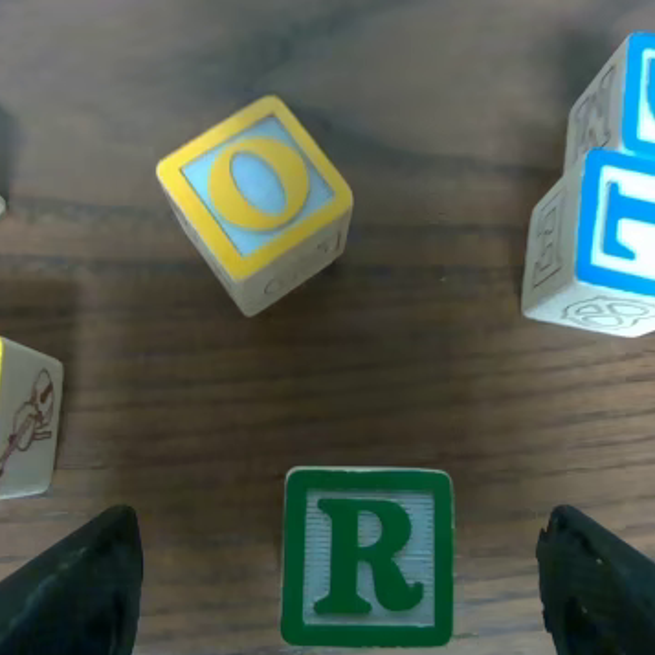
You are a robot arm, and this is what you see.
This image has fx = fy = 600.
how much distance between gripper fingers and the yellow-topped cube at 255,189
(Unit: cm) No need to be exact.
About 7 centimetres.
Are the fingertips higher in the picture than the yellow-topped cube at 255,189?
No.
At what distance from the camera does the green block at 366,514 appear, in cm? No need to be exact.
About 10 centimetres.
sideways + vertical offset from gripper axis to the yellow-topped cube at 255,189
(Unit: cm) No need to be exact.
1 centimetre to the left; 5 centimetres up.
